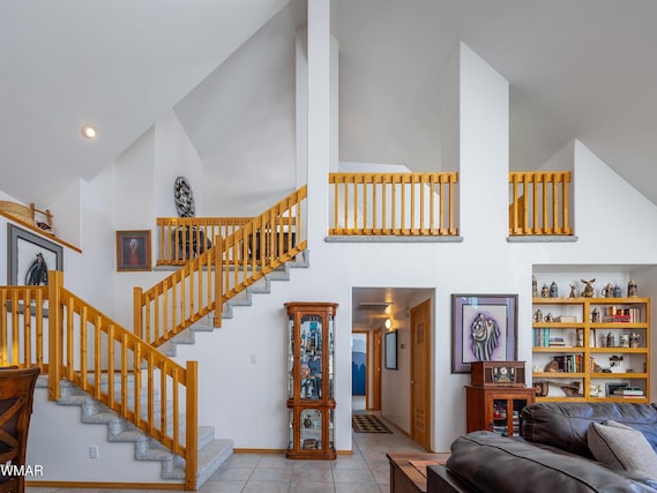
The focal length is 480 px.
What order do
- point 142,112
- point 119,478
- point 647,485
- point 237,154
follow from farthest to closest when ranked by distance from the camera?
1. point 237,154
2. point 142,112
3. point 119,478
4. point 647,485

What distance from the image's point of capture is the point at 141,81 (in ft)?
18.7

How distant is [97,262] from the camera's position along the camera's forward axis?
668cm

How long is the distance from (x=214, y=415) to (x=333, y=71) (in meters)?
5.49

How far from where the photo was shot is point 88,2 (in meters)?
4.39

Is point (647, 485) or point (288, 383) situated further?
point (288, 383)

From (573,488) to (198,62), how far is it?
6.32 m

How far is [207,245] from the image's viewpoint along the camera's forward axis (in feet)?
24.4

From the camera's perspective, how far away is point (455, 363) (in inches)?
219

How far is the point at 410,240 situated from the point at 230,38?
3.65m

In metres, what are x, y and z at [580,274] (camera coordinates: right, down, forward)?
(3.22, 0.35, 6.18)

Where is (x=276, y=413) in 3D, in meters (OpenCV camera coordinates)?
(-0.60, 1.92, 5.47)

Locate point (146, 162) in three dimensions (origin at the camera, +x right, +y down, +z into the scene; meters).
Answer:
(-2.83, -1.31, 7.35)

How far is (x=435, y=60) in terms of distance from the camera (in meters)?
6.73

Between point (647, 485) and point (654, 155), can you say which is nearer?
point (647, 485)

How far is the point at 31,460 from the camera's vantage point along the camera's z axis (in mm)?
4148

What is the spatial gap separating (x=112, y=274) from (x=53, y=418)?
321 centimetres

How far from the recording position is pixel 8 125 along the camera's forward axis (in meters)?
4.88

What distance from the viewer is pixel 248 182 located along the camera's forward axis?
10360 millimetres

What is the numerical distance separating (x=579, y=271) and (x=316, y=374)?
3.59 meters

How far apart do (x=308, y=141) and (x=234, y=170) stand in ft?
15.5

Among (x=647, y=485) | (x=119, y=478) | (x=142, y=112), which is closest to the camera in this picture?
(x=647, y=485)

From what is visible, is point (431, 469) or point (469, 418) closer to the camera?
point (431, 469)
